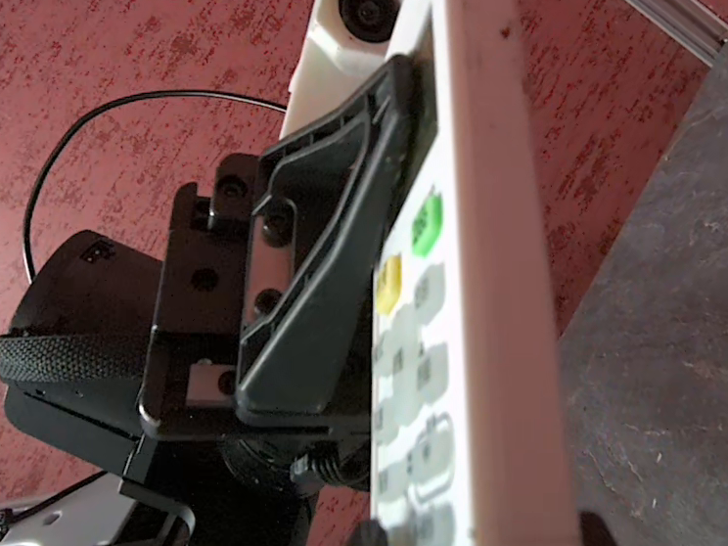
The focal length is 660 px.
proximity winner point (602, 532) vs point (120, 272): point (602, 532)
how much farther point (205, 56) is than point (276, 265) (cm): 51.6
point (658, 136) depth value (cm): 71.2
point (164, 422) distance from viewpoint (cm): 17.6
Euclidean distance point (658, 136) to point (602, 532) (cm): 72.1
